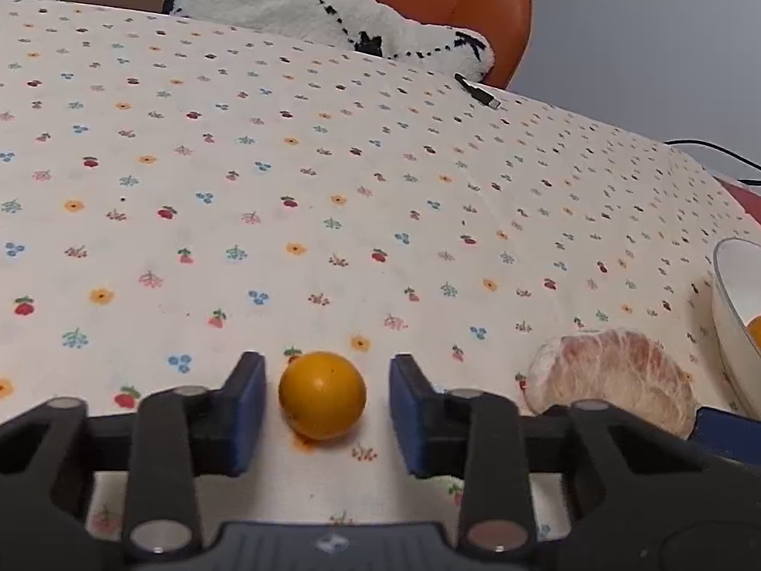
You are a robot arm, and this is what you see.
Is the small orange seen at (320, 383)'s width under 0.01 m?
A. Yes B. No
B. No
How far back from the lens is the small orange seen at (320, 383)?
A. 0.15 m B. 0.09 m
A. 0.15 m
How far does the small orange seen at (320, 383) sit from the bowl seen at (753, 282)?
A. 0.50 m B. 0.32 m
B. 0.32 m
